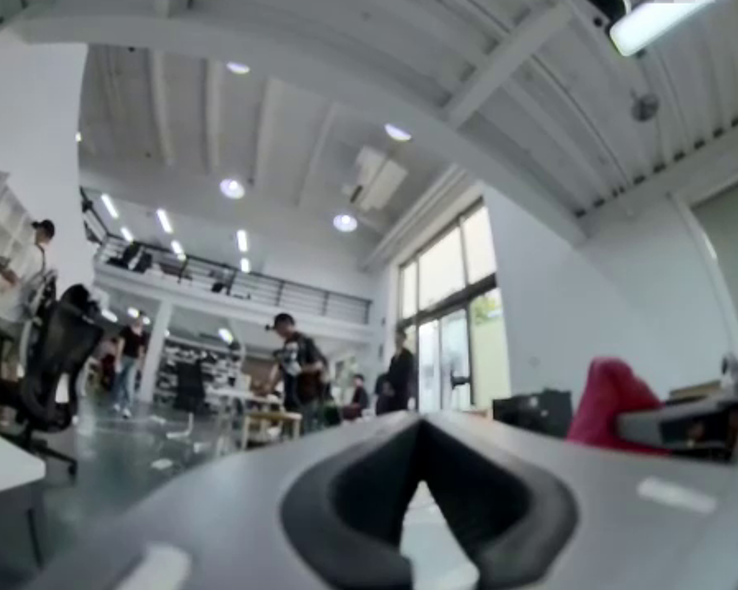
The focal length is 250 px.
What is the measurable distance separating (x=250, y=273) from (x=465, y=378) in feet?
18.210

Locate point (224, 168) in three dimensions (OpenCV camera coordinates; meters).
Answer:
(-4.025, -3.359, 6.009)

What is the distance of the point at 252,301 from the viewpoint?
576.0 centimetres

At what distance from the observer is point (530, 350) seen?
2398 mm

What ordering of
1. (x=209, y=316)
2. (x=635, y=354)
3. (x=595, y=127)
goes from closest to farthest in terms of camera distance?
(x=595, y=127), (x=635, y=354), (x=209, y=316)

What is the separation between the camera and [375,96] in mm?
1167

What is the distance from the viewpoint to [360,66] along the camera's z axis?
3.712 feet

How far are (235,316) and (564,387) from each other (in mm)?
6251

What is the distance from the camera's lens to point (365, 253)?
23.923 feet

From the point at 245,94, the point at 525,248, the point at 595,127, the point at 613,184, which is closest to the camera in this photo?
the point at 595,127

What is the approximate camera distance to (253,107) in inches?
175.95

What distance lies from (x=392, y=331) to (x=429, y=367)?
5.218ft

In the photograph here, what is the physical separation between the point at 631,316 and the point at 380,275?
19.638 ft

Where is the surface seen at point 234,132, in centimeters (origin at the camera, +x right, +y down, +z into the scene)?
(-332.0, -377.0, 503.1)

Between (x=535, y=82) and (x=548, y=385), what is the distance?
8.922ft

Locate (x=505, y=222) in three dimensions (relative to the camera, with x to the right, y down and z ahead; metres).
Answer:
(1.933, -1.060, 3.109)

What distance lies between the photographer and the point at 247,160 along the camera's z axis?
573.4cm

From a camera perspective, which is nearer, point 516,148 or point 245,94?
point 516,148

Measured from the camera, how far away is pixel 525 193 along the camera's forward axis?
1.593 meters

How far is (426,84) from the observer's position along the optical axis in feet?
4.080

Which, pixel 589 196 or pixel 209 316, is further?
pixel 209 316

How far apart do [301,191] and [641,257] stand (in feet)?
22.773

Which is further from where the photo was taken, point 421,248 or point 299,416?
point 421,248
